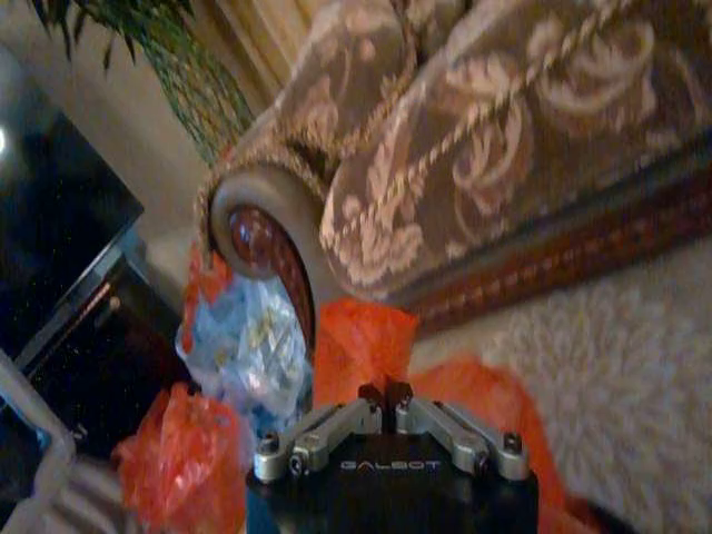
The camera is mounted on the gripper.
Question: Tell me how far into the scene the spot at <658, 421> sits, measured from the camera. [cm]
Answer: 56.5

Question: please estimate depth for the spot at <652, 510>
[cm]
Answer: 51.8

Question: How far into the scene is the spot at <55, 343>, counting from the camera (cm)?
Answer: 171.3

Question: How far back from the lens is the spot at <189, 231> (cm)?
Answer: 226.8

